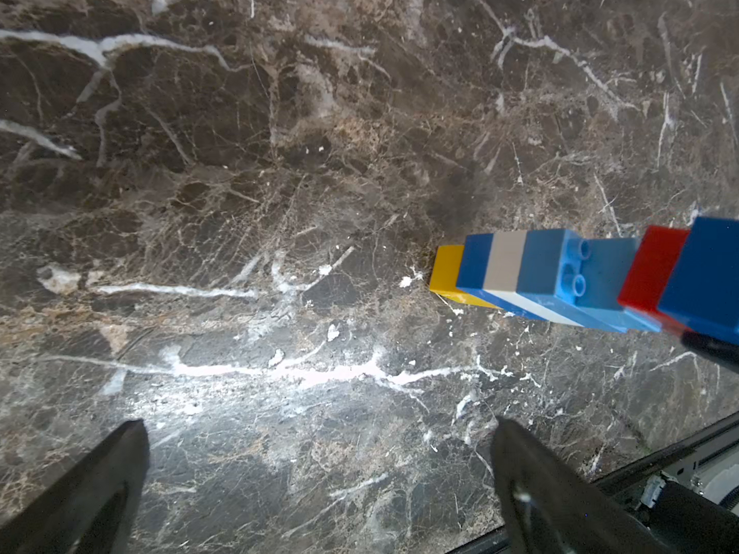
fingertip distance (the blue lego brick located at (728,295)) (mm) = 127
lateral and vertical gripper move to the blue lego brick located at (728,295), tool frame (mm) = right 121 / up 30
